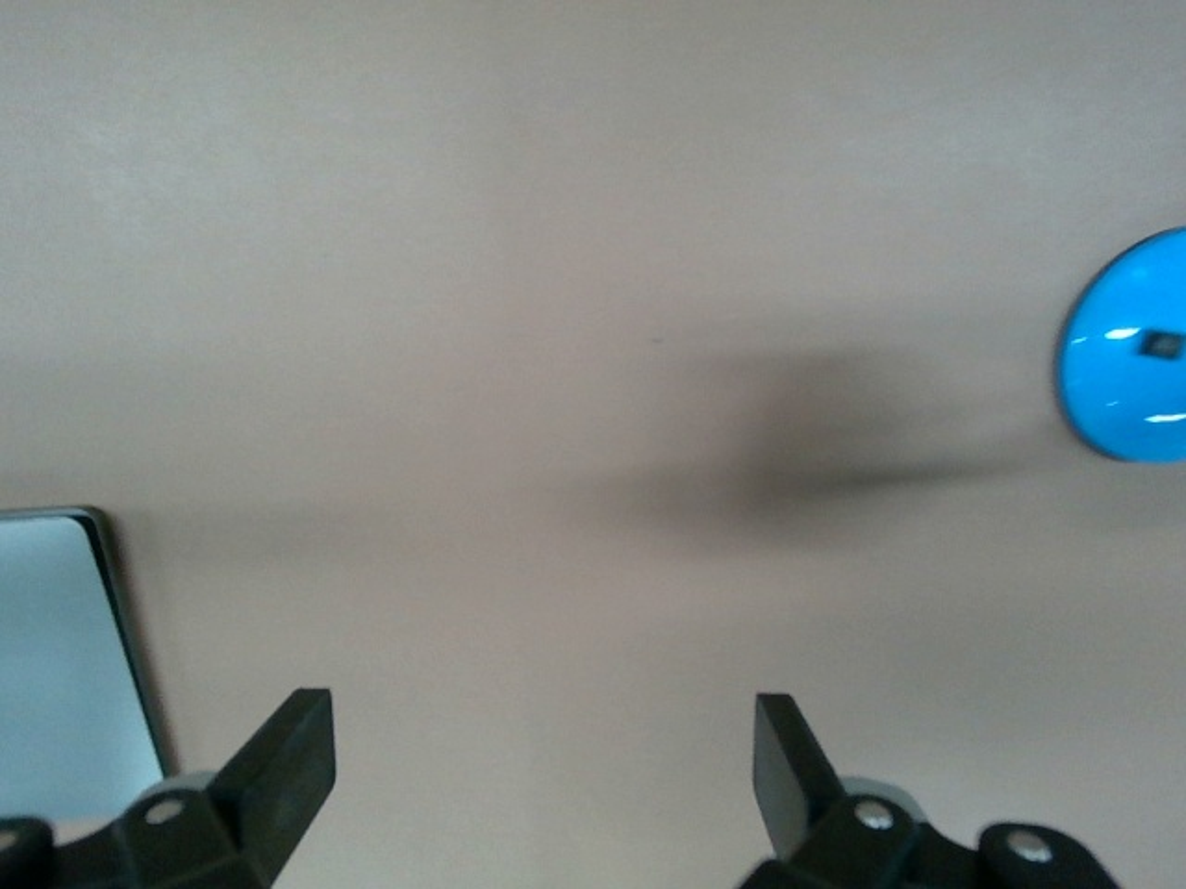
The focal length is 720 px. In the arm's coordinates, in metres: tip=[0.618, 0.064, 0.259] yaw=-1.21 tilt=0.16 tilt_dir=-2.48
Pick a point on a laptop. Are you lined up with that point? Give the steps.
Laptop: pixel (56, 667)
Where the gripper would land: (552, 432)
Gap right in the image ≈ -0.305 m
Gap up in the image ≈ -0.137 m
Image right, in the arm's axes = (cos(yaw), sin(yaw)) = (cos(-1.21), sin(-1.21)) = (0.353, -0.936)
Image up, in the arm's axes = (-sin(yaw), cos(yaw)) = (0.936, 0.353)
Move = gap right × image right + gap up × image up = -0.305 × (0.353, -0.936) + (-0.137) × (0.936, 0.353) = (-0.236, 0.237) m
Target = tip + move = (0.618, 0.064) + (-0.236, 0.237) = (0.382, 0.301) m
Distance to move = √((-0.236)² + 0.237²) = 0.334 m
Lined up (within 0.02 m)? 0.334 ≥ 0.02, so no
